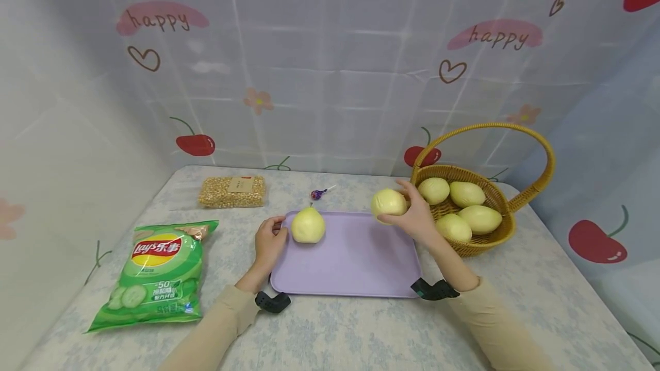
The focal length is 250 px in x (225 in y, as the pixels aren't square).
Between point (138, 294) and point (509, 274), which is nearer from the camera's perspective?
point (138, 294)

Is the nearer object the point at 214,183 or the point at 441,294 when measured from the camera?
the point at 441,294

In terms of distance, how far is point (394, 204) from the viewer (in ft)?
1.52

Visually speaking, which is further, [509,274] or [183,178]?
[183,178]

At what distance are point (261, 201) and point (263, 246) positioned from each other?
160 millimetres

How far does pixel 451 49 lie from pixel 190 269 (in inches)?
26.42

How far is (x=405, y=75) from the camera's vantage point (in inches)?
20.05

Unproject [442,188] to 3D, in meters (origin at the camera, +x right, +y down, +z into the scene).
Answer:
(0.282, 0.009, 0.605)

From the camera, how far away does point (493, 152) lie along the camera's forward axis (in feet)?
2.12

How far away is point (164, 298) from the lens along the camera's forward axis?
39.8 cm

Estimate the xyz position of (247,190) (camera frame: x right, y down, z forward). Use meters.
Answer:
(-0.201, 0.015, 0.618)

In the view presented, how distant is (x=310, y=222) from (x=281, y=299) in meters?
0.17

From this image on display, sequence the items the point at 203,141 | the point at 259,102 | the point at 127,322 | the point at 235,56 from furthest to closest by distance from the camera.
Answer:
the point at 203,141
the point at 259,102
the point at 235,56
the point at 127,322

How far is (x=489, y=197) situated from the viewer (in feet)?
2.02

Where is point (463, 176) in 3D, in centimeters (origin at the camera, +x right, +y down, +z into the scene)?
(35.5, -2.6, 64.4)

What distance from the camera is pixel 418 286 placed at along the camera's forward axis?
424 mm

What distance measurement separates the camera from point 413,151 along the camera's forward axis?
0.66 metres

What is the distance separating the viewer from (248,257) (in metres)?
0.52

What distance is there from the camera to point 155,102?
56.4 cm

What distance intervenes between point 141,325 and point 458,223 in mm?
623

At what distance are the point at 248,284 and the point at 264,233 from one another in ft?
0.38

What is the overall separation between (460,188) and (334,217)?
0.33 m

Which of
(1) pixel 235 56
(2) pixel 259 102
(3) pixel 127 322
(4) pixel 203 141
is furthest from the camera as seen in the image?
(4) pixel 203 141
